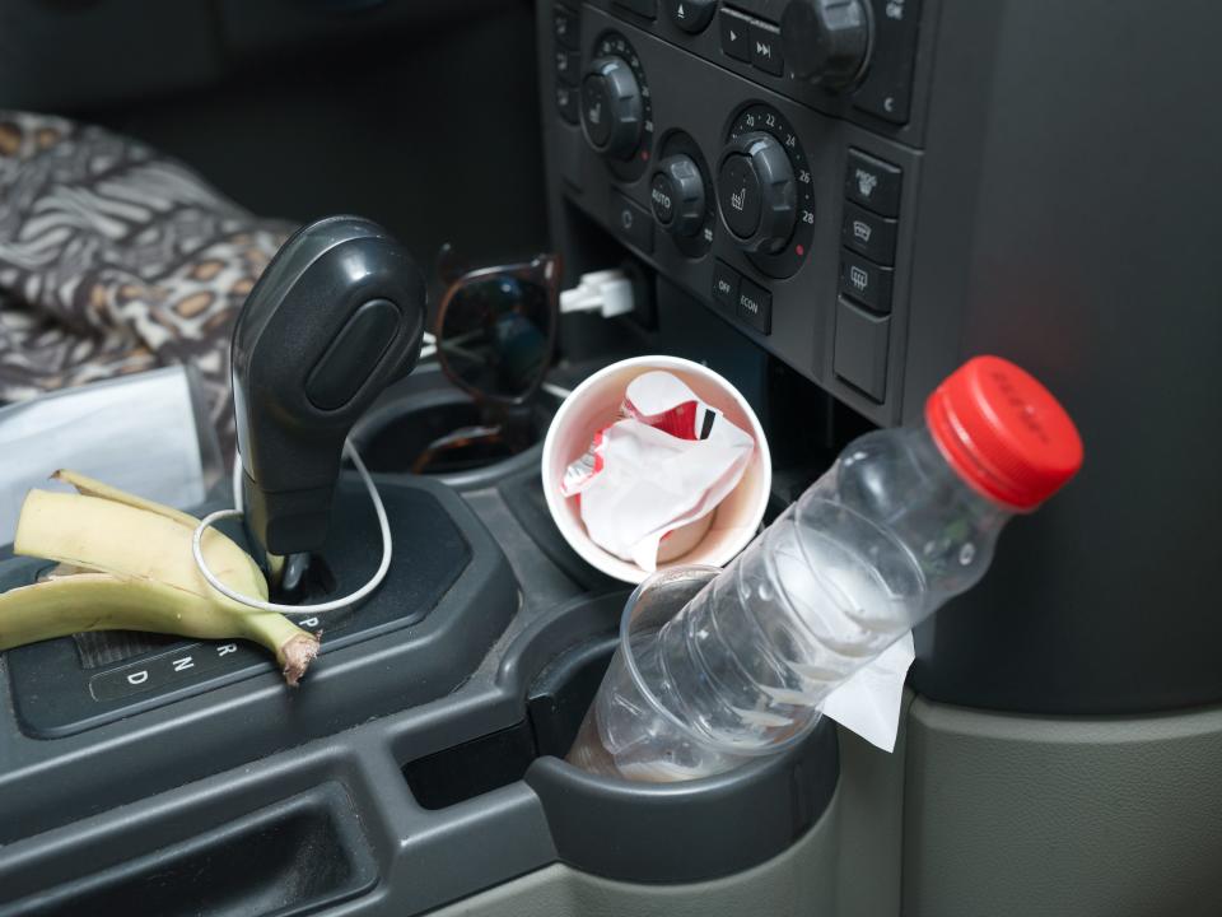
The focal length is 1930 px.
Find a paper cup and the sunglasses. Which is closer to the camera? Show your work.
Paper cup: pixel (695, 534), depth ~ 72.1 cm
Sunglasses: pixel (493, 355), depth ~ 84.1 cm
Comparison: 72.1 < 84.1
Closer to the camera: paper cup
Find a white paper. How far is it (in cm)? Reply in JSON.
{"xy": [656, 468], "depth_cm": 70.7}
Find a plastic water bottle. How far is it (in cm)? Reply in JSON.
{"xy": [825, 582], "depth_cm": 61.5}
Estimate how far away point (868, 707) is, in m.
0.663
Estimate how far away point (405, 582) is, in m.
0.715
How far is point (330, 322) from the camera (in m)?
0.642
